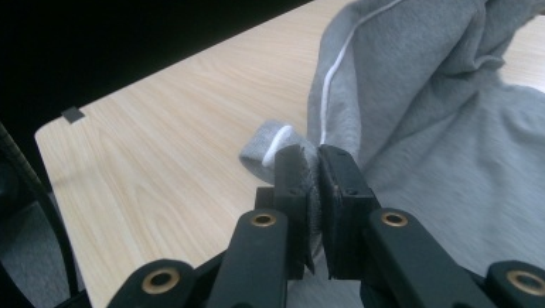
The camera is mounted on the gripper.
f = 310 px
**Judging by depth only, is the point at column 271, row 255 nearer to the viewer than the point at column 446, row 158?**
Yep.

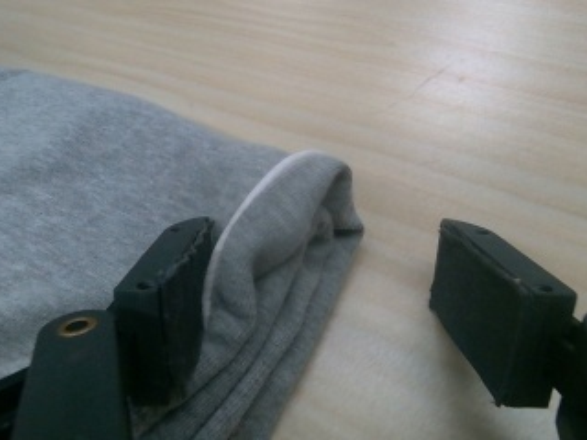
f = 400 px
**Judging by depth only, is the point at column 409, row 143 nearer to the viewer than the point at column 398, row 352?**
Nope.

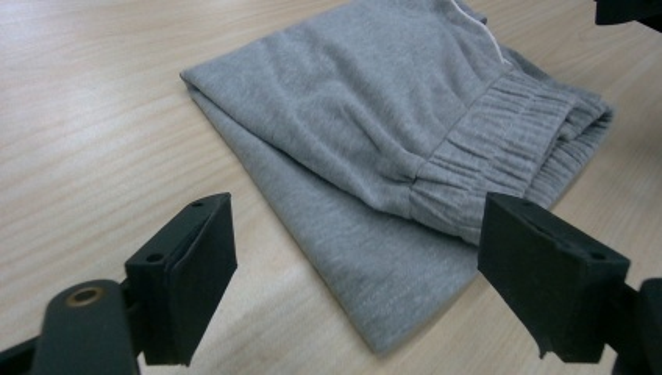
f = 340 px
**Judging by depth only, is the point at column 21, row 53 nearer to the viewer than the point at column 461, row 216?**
Nope.

